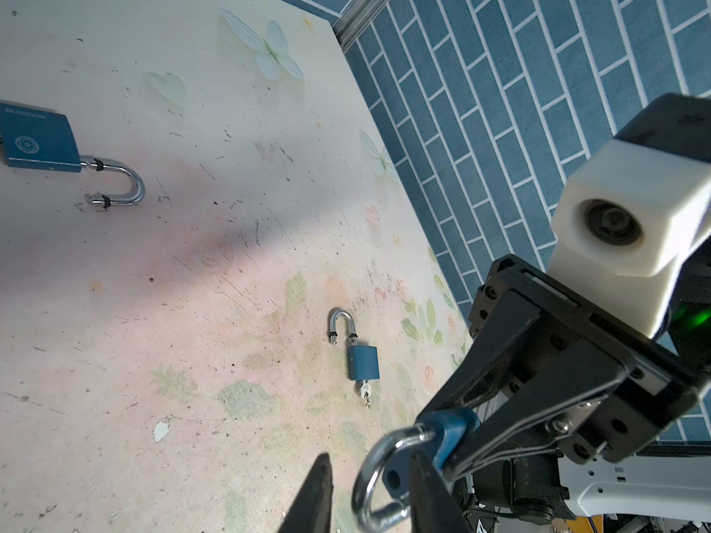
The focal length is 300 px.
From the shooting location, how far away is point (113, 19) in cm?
29.5

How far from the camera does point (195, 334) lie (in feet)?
0.83

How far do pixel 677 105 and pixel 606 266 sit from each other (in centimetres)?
4.3

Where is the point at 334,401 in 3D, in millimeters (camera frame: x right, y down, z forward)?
(-23, 143, 328)

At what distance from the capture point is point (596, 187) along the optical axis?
76 millimetres

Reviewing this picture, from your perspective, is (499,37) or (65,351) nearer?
(65,351)

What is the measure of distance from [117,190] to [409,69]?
0.56 meters

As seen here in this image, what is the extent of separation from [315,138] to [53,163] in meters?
0.30

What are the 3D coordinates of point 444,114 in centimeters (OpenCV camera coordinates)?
(17.8, -27.8, 60.9)

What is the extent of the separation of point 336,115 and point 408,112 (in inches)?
8.03

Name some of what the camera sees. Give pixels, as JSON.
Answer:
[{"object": "open silver shackle", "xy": [360, 489]}]

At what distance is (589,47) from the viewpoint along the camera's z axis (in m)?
0.47

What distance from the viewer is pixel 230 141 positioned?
34.2 cm

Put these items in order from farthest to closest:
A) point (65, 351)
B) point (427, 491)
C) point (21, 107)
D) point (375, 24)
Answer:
point (375, 24)
point (21, 107)
point (65, 351)
point (427, 491)

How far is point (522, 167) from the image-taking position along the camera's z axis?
0.56 meters

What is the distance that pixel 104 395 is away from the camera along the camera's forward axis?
0.20 metres

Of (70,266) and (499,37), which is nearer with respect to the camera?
(70,266)

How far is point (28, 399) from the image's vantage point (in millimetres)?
177
